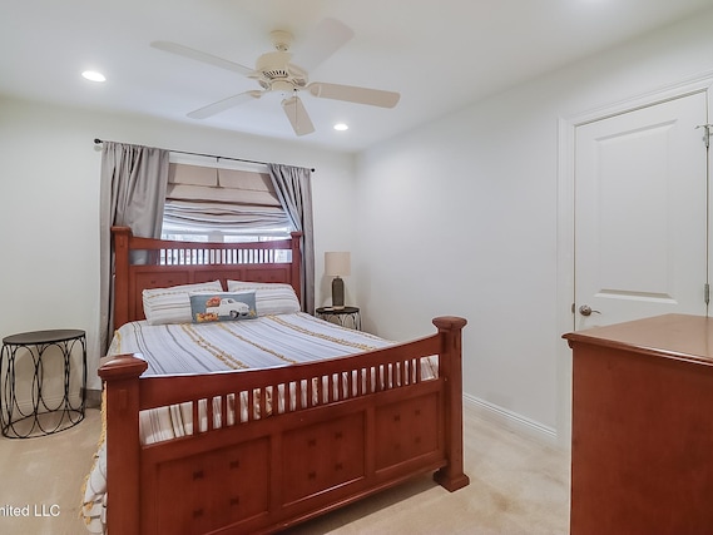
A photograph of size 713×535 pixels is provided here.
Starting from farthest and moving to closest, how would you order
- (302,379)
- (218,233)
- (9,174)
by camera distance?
(218,233), (9,174), (302,379)

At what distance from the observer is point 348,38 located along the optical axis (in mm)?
1731

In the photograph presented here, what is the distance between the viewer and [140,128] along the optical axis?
11.3ft

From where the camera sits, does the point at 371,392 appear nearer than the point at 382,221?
Yes

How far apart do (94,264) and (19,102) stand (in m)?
1.41

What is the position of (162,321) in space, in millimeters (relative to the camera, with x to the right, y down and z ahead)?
(-1594, 441, 3061)

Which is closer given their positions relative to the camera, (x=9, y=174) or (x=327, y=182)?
(x=9, y=174)

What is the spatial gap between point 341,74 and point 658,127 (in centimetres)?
194

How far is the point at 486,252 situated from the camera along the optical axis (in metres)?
3.07

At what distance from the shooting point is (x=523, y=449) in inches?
101

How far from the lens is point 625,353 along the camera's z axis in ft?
2.96

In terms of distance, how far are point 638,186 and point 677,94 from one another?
1.60ft

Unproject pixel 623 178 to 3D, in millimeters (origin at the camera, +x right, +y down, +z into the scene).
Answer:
(1580, -528, 2257)

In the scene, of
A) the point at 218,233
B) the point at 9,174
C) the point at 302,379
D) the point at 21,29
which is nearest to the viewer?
the point at 302,379

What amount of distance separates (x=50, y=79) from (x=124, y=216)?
1116mm

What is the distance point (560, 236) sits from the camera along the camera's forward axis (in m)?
2.55

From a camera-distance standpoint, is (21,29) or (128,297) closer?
(21,29)

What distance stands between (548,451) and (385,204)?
2722 millimetres

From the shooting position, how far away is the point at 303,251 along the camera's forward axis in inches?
166

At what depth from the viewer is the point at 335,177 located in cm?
456

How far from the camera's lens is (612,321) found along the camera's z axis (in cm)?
232

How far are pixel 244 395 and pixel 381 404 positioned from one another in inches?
27.2

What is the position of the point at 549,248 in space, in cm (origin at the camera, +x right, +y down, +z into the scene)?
(134, -13, 264)
